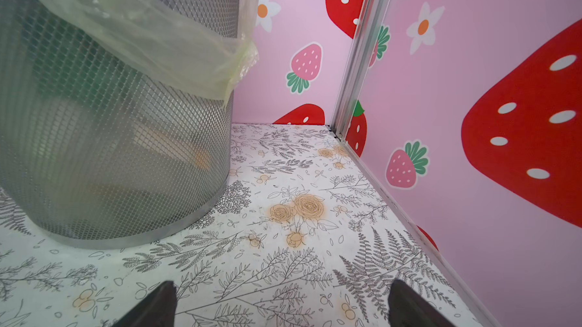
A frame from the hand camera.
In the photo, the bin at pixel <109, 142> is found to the left of the gripper.
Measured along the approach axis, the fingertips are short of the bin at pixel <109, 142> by 8.0 centimeters.
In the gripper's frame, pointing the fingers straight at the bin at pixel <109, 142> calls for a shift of 12.1 centimeters left and 3.7 centimeters up.
